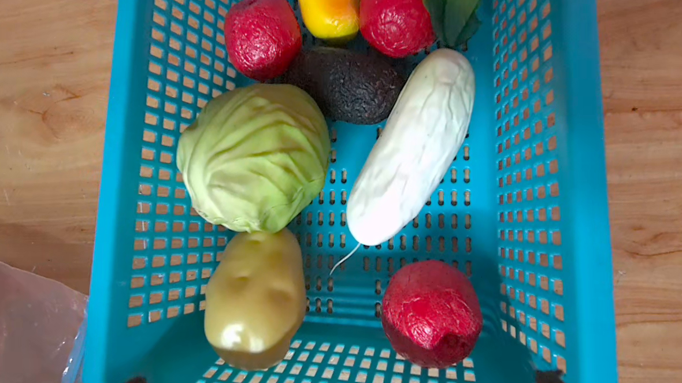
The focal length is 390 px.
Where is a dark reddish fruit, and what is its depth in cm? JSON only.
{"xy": [431, 303], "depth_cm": 21.9}
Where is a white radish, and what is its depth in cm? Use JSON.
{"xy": [415, 149], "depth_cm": 24.0}
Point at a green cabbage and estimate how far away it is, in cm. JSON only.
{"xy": [254, 147], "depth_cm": 22.2}
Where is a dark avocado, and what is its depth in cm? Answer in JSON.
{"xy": [354, 84], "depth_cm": 25.9}
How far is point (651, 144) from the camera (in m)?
0.25
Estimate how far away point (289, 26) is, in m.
0.28
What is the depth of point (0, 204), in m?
0.39
